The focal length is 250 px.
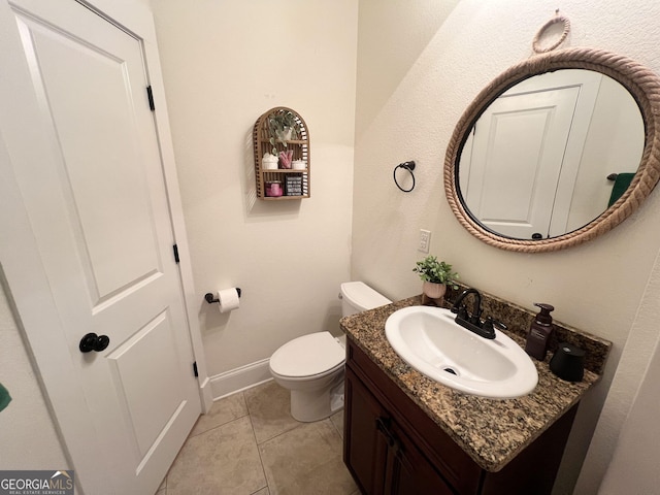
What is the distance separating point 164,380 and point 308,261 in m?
1.03

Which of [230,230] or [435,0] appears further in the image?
[230,230]

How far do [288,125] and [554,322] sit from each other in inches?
58.9

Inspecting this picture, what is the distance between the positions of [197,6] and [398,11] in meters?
0.98

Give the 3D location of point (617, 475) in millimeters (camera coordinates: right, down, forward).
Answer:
(722, 574, 631)

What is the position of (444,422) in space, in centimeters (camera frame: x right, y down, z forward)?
(28, 42, 60)

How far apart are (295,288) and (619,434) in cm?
154

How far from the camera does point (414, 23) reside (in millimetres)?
1199

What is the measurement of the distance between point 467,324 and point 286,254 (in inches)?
44.9

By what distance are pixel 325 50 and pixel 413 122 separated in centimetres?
76

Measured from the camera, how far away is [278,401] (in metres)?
1.70

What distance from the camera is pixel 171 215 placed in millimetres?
1230

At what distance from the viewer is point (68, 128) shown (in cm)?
77

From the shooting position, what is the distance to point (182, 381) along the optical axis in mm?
1375

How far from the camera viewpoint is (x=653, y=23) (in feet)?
2.04

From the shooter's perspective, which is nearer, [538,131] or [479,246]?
[538,131]

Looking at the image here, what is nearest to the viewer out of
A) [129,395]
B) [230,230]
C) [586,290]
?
[586,290]

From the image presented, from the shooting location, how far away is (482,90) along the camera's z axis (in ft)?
3.16

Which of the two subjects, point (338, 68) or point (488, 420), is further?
point (338, 68)

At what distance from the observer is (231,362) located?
1710 millimetres

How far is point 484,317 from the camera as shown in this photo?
104cm

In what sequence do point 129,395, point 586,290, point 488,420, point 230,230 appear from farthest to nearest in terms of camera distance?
point 230,230 → point 129,395 → point 586,290 → point 488,420

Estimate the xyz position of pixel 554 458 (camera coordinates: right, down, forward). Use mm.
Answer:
(720, 677, 806)
